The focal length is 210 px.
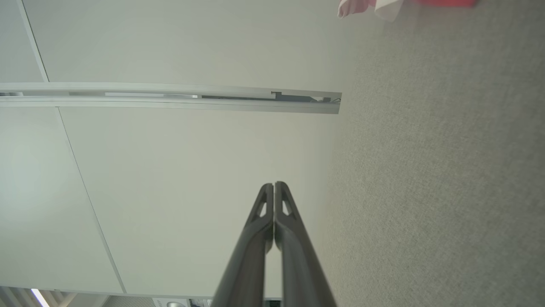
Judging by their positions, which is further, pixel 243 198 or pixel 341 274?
pixel 243 198

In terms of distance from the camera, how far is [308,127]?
0.75 metres

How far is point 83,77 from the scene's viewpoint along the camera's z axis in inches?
27.11

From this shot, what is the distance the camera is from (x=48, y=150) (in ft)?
2.54

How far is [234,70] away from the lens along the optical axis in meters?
0.69

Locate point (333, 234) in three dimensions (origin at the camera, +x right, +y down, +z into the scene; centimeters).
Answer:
(12.3, 12.9, 41.7)

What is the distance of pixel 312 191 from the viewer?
2.768 ft

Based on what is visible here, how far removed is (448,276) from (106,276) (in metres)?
1.38

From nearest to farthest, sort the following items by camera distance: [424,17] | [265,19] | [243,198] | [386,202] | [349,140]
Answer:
[424,17], [386,202], [349,140], [265,19], [243,198]

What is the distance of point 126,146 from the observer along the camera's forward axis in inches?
30.72

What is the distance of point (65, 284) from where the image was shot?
3.351 ft

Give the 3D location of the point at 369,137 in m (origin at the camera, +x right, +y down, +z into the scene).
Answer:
(0.129, -0.043, 0.277)

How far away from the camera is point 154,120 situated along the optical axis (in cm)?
74.5

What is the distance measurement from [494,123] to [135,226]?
3.692 ft

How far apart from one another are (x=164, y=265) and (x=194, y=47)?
0.97 metres

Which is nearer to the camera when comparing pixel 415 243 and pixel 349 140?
pixel 415 243

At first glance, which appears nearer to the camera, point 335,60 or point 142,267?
point 335,60

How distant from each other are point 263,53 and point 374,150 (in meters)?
0.56

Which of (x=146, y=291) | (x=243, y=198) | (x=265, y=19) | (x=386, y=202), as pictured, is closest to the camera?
(x=386, y=202)

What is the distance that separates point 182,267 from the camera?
101.8 centimetres

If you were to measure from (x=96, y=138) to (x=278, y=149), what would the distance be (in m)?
0.68

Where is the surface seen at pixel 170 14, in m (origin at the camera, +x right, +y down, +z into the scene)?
(-0.310, -0.472, 0.624)

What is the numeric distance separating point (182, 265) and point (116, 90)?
2.641ft
